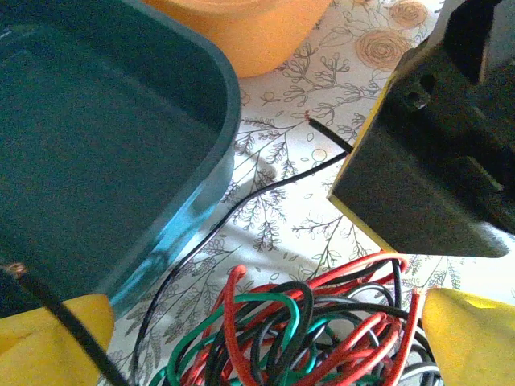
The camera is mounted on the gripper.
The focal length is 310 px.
jaw tips to the dark teal tray at (121, 145) forward along the tool axis: 0.12 meters
hand lateral shift for the dark teal tray at (121, 145): 0.09 meters left
TCP vertical move in camera frame for the dark teal tray at (121, 145): Up
